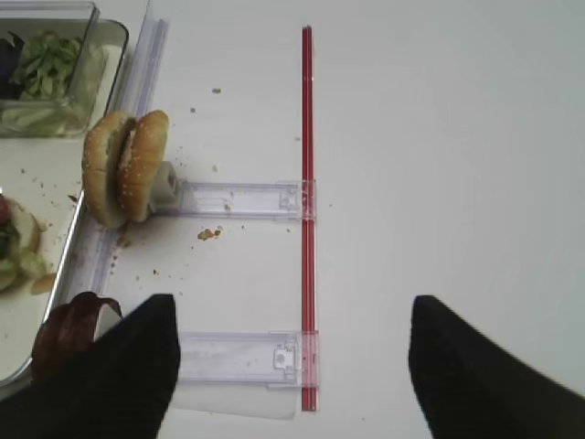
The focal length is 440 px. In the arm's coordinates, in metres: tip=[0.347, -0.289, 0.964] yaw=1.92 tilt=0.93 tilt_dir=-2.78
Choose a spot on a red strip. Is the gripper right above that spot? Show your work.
Red strip: at (309, 392)
Where the gripper would land: (295, 422)
Error right in the picture ~ 0.009 m
Error up in the picture ~ 0.019 m
Picture right, in the arm's axes = (cos(yaw), sin(yaw)) = (cos(1.92), sin(1.92)) = (-0.342, 0.940)
Picture up, in the arm's axes = (-sin(yaw), cos(yaw)) = (-0.940, -0.342)
Move = error right * picture right + error up * picture up = 0.009 * (-0.342, 0.940) + 0.019 * (-0.940, -0.342) = (-0.021, 0.002) m
Goal = tip + move = (0.347, -0.289) + (-0.021, 0.002) = (0.326, -0.287) m
Distance to move = sqrt((-0.021)**2 + 0.002**2) = 0.021 m
Lined up (within 0.02 m)? 0.021 >= 0.02, so no
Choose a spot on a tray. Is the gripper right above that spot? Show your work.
Tray: at (41, 187)
Where the gripper would land: (295, 422)
Error right in the picture ~ -0.221 m
Error up in the picture ~ 0.184 m
Picture right, in the arm's axes = (cos(yaw), sin(yaw)) = (cos(1.92), sin(1.92)) = (-0.342, 0.940)
Picture up, in the arm's axes = (-sin(yaw), cos(yaw)) = (-0.940, -0.342)
Move = error right * picture right + error up * picture up = -0.221 * (-0.342, 0.940) + 0.184 * (-0.940, -0.342) = (-0.097, -0.271) m
Goal = tip + move = (0.347, -0.289) + (-0.097, -0.271) = (0.250, -0.560) m
Distance to move = sqrt((-0.097)**2 + (-0.271)**2) = 0.288 m
Lined up (within 0.02 m)? 0.288 >= 0.02, so no
